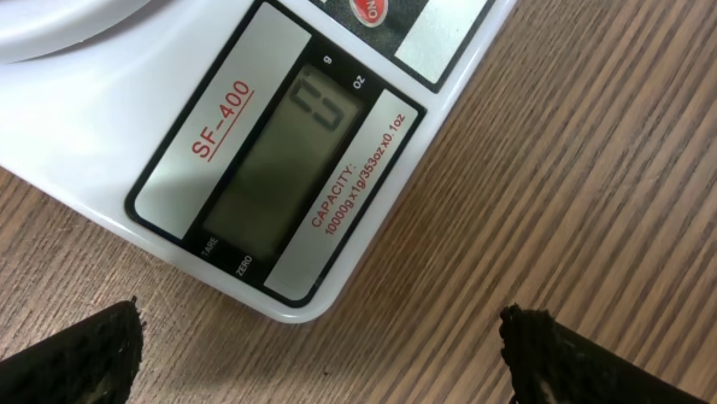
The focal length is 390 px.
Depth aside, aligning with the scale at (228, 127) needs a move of 3 cm to the left and 4 cm up.
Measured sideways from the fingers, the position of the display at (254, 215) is 2 cm to the left.
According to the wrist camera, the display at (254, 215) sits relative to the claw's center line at 2 cm up.
